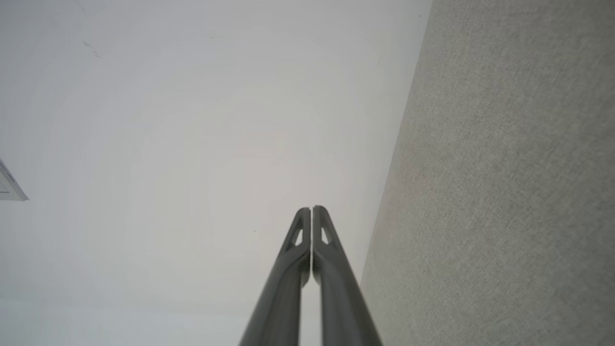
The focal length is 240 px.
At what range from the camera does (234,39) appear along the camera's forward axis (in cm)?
47.3

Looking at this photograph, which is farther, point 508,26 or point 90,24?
point 90,24

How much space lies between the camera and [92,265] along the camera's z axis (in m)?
0.70

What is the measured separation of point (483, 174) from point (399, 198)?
18.1 cm

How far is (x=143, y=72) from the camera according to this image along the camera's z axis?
1.574 feet

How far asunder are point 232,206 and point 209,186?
81mm

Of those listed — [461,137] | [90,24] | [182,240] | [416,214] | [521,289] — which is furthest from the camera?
[182,240]

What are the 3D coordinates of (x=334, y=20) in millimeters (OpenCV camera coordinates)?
(52, -301, 463)

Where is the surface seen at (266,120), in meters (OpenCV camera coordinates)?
(-0.095, -0.121, 0.548)

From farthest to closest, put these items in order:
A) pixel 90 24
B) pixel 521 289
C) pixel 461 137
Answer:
pixel 90 24 > pixel 461 137 > pixel 521 289

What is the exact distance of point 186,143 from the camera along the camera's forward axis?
22.05 inches

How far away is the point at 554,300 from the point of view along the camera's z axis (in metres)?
0.12

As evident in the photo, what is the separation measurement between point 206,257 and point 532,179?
76.3 cm

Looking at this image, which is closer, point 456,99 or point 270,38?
point 456,99

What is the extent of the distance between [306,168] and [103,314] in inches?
33.59

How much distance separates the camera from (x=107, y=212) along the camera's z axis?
2.060ft

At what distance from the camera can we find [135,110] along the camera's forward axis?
0.52m

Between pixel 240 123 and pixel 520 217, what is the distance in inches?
20.12

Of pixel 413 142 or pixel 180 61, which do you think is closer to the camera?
pixel 413 142

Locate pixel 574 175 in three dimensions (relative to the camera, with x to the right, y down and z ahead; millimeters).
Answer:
(138, 1, 118)

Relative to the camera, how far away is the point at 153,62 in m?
0.47

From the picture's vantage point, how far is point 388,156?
59.9 cm

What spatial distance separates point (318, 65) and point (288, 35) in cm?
8.5
